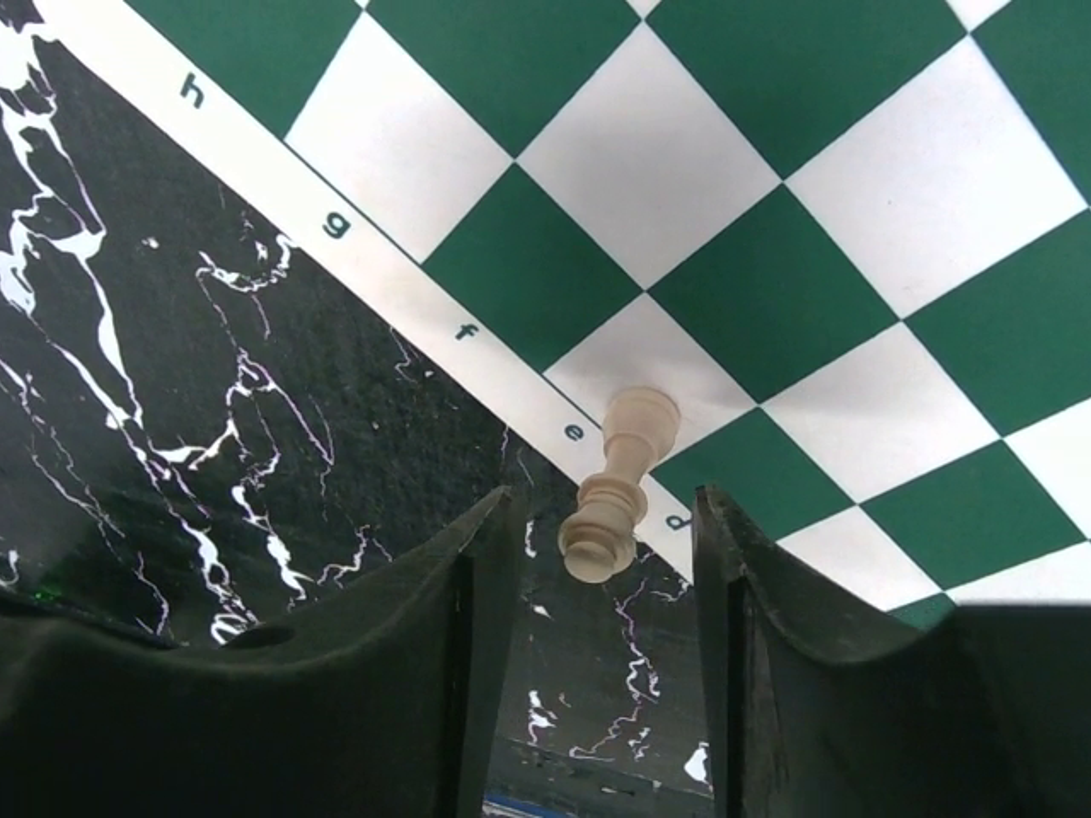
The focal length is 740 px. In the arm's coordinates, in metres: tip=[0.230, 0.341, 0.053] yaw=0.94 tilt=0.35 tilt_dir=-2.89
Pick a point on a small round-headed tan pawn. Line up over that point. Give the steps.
Small round-headed tan pawn: at (643, 416)
Going straight down, the gripper lands at: (603, 503)
Error right in the image ≈ 0.001 m
Error up in the image ≈ 0.002 m
Image right, in the arm's axes = (cos(yaw), sin(yaw)) = (cos(0.94), sin(0.94)) = (0.590, 0.808)
Image up, in the arm's axes = (-sin(yaw), cos(yaw)) = (-0.808, 0.590)
Move = error right × image right + error up × image up = 0.001 × (0.590, 0.808) + 0.002 × (-0.808, 0.590) = (-0.001, 0.002) m
New position = tip + move = (0.230, 0.341) + (-0.001, 0.002) = (0.229, 0.343) m
Length of the move = √((-0.001)² + 0.002²) = 0.002 m
Already lined up (within 0.02 m)? 0.002 < 0.02, so yes
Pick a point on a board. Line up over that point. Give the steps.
Board: at (955, 230)
Going straight down, the gripper lands at: (603, 503)
Error right in the image ≈ 0.057 m
Error up in the image ≈ 0.050 m
Image right, in the arm's axes = (cos(yaw), sin(yaw)) = (cos(0.94), sin(0.94)) = (0.590, 0.808)
Image up, in the arm's axes = (-sin(yaw), cos(yaw)) = (-0.808, 0.590)
Move = error right × image right + error up × image up = 0.057 × (0.590, 0.808) + 0.050 × (-0.808, 0.590) = (-0.007, 0.076) m
New position = tip + move = (0.230, 0.341) + (-0.007, 0.076) = (0.223, 0.417) m
Length of the move = √((-0.007)² + 0.076²) = 0.076 m
Already lined up (within 0.02 m)? 0.076 ≥ 0.02, so no
